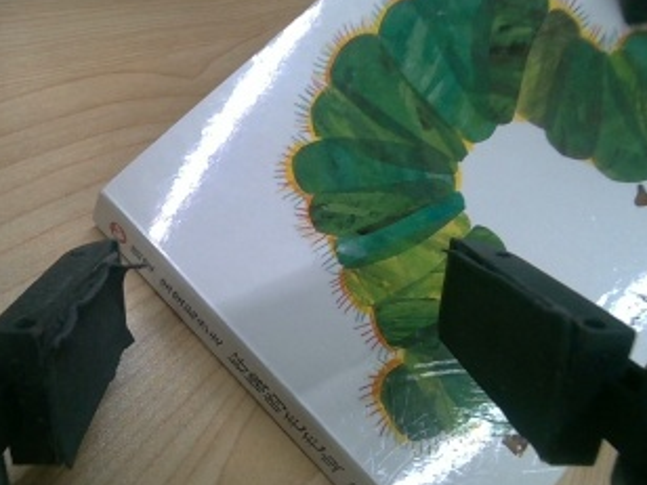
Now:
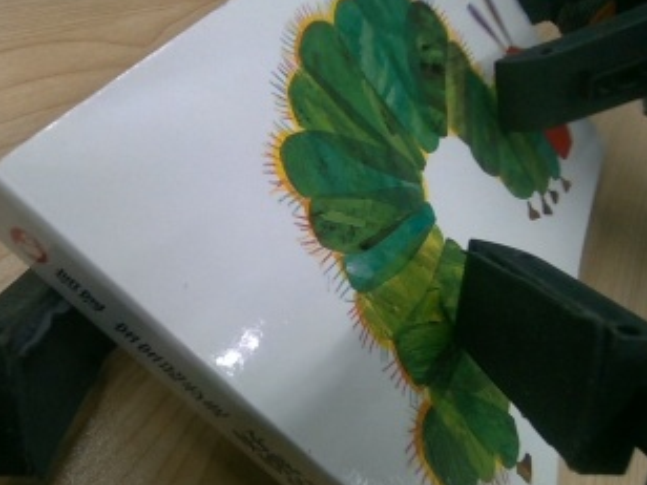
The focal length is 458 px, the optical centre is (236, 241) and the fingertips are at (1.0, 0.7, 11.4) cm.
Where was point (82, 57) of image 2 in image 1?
[139, 86]
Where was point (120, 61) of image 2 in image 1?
[172, 91]
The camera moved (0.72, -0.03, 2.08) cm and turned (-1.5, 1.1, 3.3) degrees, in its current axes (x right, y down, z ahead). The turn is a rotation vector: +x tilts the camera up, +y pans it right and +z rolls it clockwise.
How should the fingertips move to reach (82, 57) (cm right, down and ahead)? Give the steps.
In image 1: (139, 86)
Lens distortion: small
With the camera's turn undone = (139, 86) rotated by (1.5, -1.1, -3.3) degrees = (120, 78)
Disparity in x = 120 - 82 = 38 px
Pixels from centre = 120 - 236 = -116 px
Depth = (focal length * move right - pixels from centre * move ahead) / disparity = (458 * 0.72 - (-116) * 2.08) / 38 = (329.76 - (-241.28)) / 38 = 571.04 / 38 = 15.0 cm
Right of the camera = (x - centre x) * depth / focal length = (82 - 236) * 15.0 / 458 = -5.0 cm
Down from the camera = (y - centre y) * depth / focal length = (57 - 241) * 15.0 / 458 = -6.0 cm
Offset = (right, down, depth) - fingertips = (-5.0, -6.0, 15.0) - (1.0, 0.7, 11.4) = (-6.0, -6.7, 3.6) cm
Is that point where the fingertips would close? no
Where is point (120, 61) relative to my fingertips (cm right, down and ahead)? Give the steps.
In image 1: (172, 91)
Lens distortion: small
With the camera's turn undone = (172, 91) rotated by (1.5, -1.1, -3.3) degrees = (153, 81)
Disparity in x = 153 - 120 = 33 px
Pixels from centre = 153 - 236 = -83 px
Depth = (focal length * move right - pixels from centre * move ahead) / disparity = (458 * 0.72 - (-83) * 2.08) / 33 = (329.76 - (-172.64)) / 33 = 502.4 / 33 = 15.2 cm
Right of the camera = (x - centre x) * depth / focal length = (120 - 236) * 15.2 / 458 = -3.8 cm
Down from the camera = (y - centre y) * depth / focal length = (61 - 241) * 15.2 / 458 = -6.0 cm
Offset = (right, down, depth) - fingertips = (-3.8, -6.0, 15.2) - (1.0, 0.7, 11.4) = (-4.8, -6.7, 3.8) cm
Is that point where the fingertips would close? no
